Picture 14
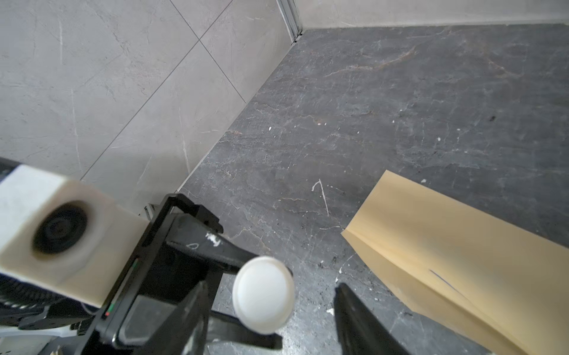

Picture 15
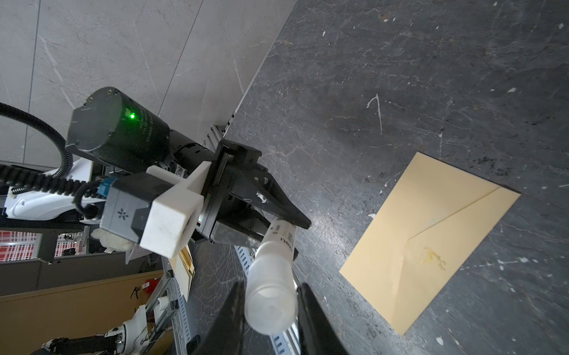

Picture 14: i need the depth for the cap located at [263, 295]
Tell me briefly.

Close to 7.3 cm.

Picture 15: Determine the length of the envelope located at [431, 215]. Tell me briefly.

21.9 cm or so.

